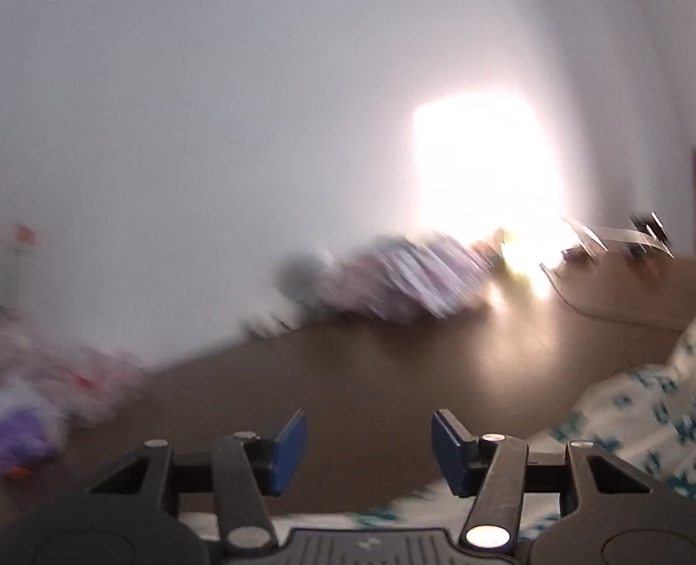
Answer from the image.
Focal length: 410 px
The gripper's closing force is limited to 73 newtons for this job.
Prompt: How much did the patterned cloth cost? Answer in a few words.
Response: Can't tell from the photo

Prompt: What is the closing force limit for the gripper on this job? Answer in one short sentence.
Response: The closing force limit is 73 newtons.

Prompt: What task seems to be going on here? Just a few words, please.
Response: Possibly handling the patterned cloth

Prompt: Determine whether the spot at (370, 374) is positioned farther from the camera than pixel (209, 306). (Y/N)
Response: N

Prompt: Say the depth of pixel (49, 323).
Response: It's about 28.8 inches away.

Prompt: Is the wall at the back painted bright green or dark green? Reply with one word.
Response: Neither

